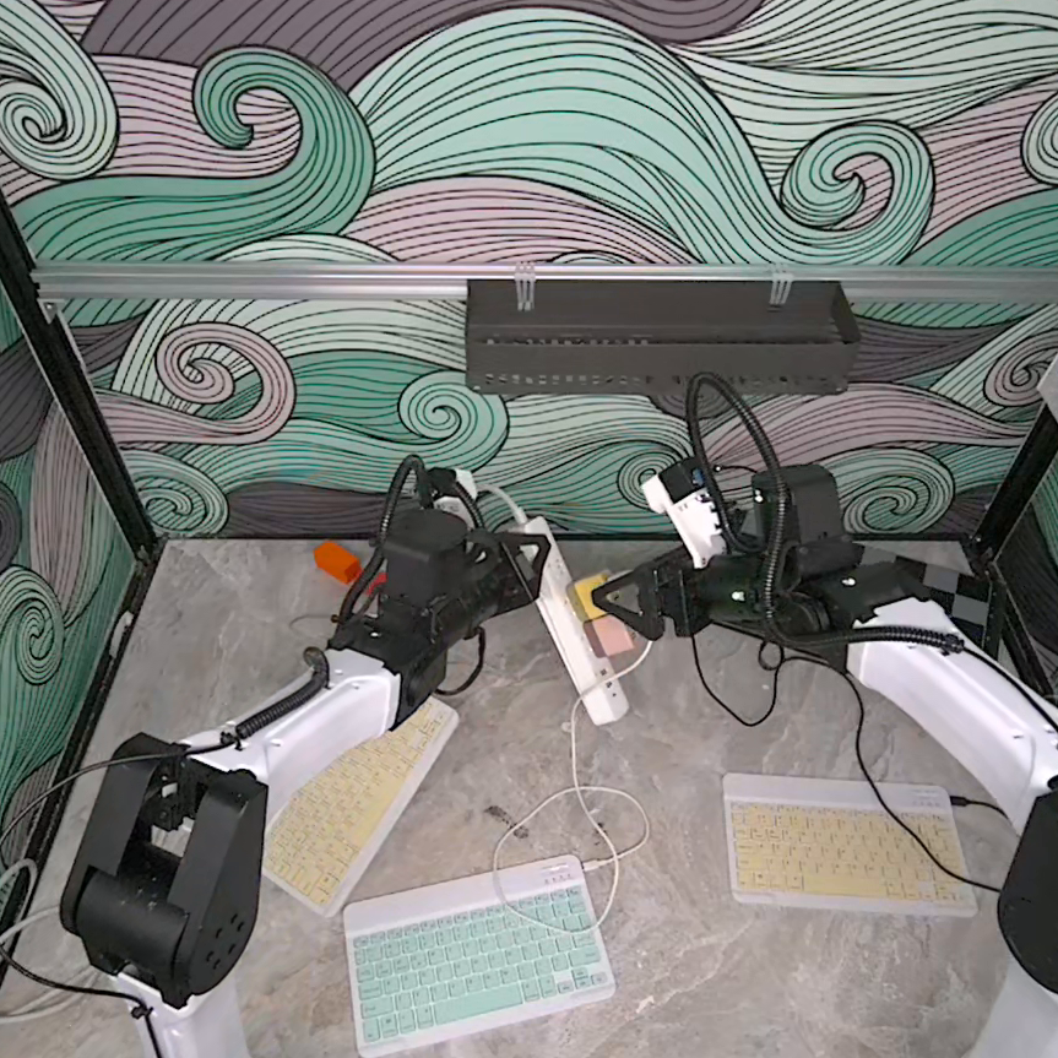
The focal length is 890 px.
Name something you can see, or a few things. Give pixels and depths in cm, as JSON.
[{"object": "green wireless keyboard", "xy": [503, 948], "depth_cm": 87.8}]
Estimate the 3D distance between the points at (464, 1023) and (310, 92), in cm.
88.8
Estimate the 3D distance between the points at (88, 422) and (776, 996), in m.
1.011
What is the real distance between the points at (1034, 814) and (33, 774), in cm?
99.3
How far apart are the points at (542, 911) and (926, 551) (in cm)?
74.2
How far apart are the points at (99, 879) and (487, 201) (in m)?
0.737
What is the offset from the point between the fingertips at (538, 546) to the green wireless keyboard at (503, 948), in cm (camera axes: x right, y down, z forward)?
-3.5, 39.8, -2.5
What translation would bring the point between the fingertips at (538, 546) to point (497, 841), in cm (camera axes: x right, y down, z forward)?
-4.4, 30.9, 3.9
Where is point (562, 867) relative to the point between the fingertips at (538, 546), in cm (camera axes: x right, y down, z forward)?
2.5, 33.3, 2.5
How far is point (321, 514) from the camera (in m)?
1.236
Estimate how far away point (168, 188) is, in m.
0.912
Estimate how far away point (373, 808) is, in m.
0.927
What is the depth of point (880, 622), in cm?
61.6
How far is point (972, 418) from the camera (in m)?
1.142
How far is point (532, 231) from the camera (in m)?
0.944
